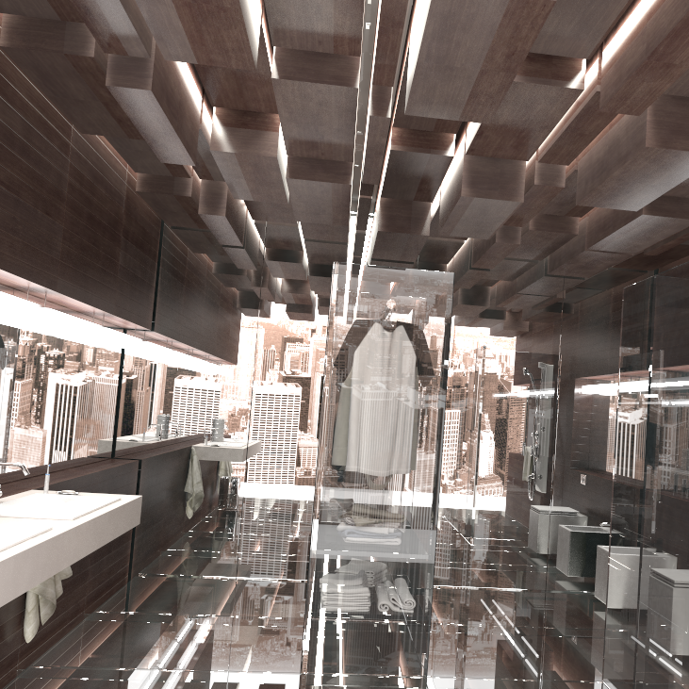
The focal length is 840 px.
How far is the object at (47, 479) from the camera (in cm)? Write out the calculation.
Edge pixels: (48, 464), (45, 494)
Physical size ≈ 13.3 cm
Apparent size = √((48 - 45)² + (494 - 464)²) = 30 px
Distance = focal length · physical size / apparent size = 840 · 13.3 / 30 = 372.4 cm
